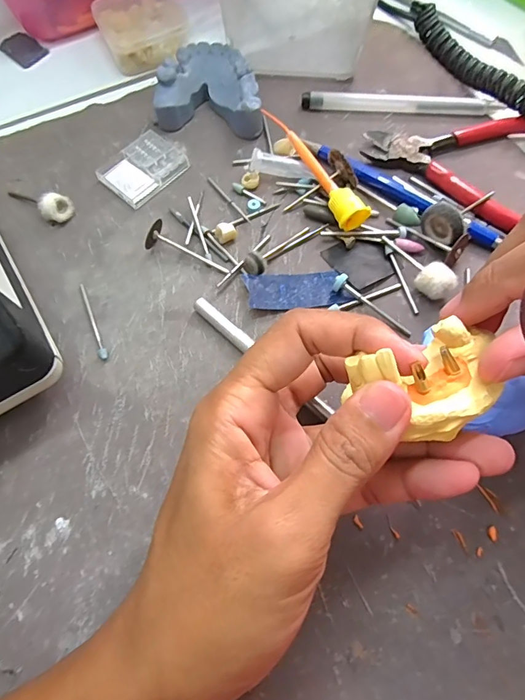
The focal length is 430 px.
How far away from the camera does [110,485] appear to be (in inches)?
7.58

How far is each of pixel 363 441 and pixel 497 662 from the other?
0.392ft

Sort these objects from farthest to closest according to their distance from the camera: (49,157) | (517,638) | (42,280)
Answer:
(49,157), (42,280), (517,638)

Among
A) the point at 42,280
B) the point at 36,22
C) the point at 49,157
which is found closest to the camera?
the point at 42,280

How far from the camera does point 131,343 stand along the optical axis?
0.716ft

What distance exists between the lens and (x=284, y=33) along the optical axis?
299 mm

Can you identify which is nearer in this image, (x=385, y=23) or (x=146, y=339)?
(x=146, y=339)

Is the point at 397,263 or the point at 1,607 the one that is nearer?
the point at 1,607

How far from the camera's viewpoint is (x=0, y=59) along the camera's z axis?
0.30 meters

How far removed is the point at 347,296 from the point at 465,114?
0.509 feet

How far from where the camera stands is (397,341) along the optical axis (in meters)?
0.14

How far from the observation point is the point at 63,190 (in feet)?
0.84

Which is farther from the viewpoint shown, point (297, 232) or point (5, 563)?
point (297, 232)

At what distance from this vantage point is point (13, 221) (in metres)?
0.24

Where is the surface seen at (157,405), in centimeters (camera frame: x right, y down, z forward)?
(-5.0, 2.7, 20.7)

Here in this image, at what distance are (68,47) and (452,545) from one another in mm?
384

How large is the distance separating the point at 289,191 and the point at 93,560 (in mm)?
212

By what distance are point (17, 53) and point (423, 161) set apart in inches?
11.18

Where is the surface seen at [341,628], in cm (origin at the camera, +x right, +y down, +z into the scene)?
(3.2, 11.2, 17.4)

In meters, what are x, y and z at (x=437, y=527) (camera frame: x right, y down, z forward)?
(0.075, 0.076, 0.186)

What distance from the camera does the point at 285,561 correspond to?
111 mm

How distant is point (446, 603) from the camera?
17.6 centimetres

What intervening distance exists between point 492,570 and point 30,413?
0.710 ft
